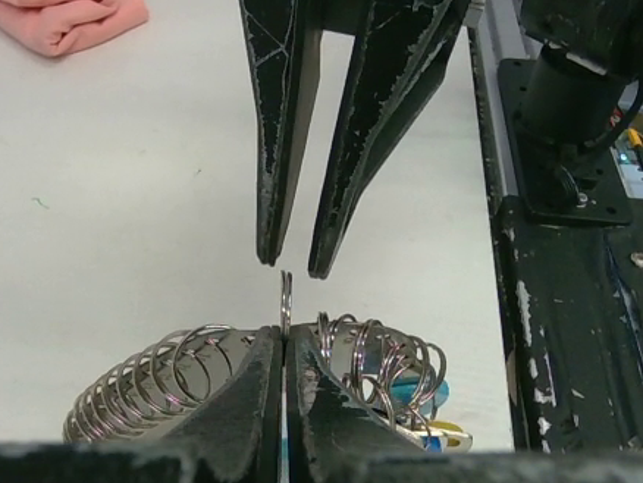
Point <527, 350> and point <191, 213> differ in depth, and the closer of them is point <527, 350>.
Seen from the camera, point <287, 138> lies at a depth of 14 centimetres.
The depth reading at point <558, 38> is 37 centimetres.
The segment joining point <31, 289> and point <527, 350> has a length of 29 centimetres.
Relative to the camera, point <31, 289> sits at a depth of 34 centimetres.
